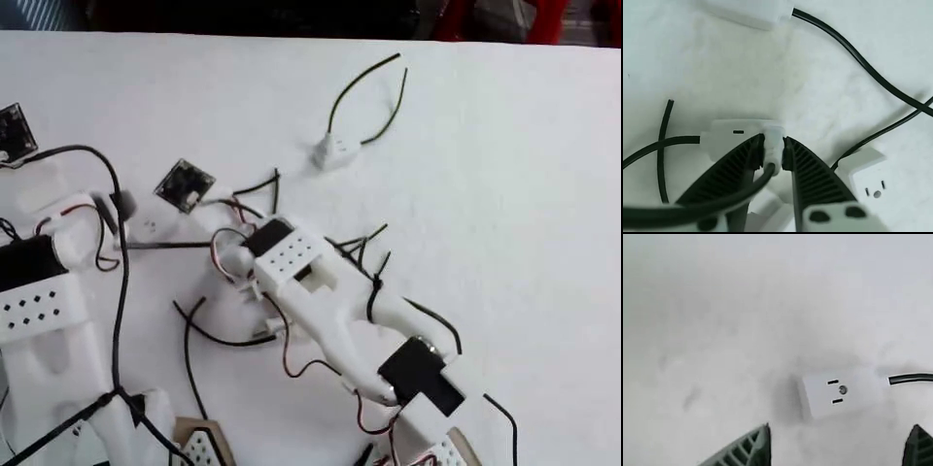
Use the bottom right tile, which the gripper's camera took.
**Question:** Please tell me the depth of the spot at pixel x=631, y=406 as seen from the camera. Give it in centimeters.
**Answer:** The depth is 25.1 cm.

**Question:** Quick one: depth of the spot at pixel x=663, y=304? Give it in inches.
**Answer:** I'd say 10.7 in.

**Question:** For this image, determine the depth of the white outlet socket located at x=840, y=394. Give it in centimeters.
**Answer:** Looks like 25.0 cm.

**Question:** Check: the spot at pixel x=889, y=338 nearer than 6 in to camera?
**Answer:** No

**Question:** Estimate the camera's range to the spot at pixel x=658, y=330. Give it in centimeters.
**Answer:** I'd estimate 26.6 cm.

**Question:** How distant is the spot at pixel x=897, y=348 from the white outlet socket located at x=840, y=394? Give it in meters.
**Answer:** Straight line: 0.062 m.

